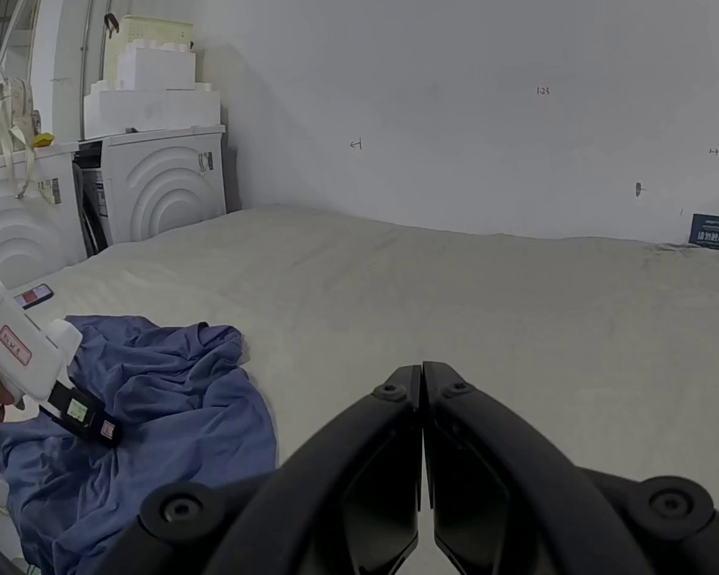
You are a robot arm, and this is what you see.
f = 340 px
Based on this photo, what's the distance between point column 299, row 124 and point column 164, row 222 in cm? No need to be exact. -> 64
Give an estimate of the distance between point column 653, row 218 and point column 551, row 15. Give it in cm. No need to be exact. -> 74
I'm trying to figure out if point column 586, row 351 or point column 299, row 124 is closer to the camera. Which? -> point column 586, row 351
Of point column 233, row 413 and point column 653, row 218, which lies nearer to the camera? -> point column 233, row 413
